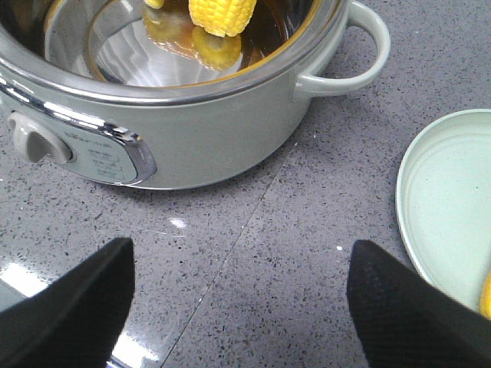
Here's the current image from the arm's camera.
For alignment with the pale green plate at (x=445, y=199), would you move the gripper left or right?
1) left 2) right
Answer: 2
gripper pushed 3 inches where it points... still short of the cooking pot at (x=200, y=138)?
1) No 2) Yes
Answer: 2
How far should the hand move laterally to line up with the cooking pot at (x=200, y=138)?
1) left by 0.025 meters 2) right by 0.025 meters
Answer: 1
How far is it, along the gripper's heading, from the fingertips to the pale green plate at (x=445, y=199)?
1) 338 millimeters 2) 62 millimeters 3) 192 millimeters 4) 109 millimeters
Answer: 3
